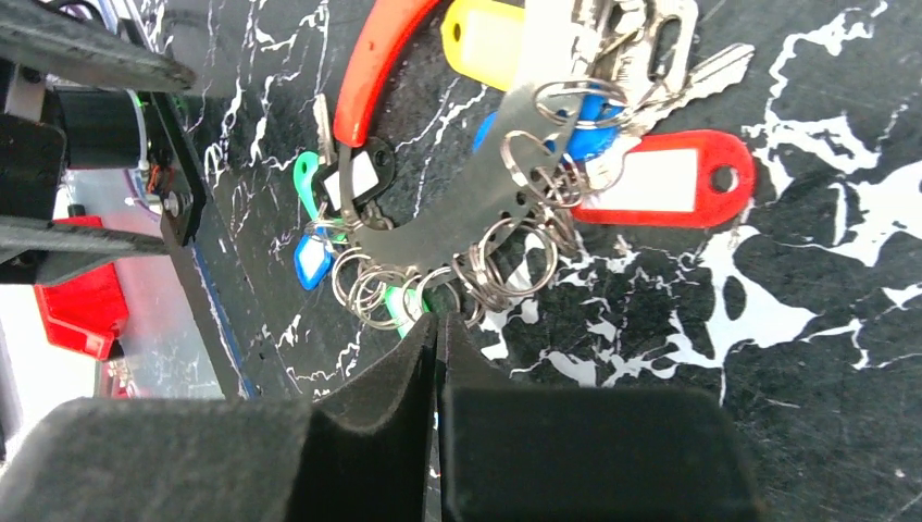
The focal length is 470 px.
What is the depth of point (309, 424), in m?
0.033
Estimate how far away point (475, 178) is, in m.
0.143
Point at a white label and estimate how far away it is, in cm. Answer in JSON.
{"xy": [655, 187], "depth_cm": 11.4}
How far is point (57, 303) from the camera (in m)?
0.562
